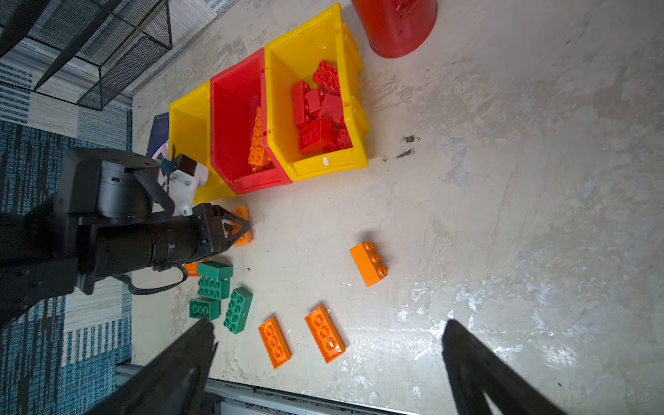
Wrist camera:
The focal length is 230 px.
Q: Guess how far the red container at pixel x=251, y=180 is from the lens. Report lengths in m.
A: 0.377 m.
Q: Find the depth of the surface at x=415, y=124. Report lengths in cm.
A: 30.3 cm.
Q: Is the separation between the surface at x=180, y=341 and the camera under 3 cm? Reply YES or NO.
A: NO.
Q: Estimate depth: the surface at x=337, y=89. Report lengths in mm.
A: 335 mm.
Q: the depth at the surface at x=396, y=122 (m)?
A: 0.315 m.
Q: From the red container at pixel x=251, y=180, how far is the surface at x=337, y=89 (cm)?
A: 18.5 cm.
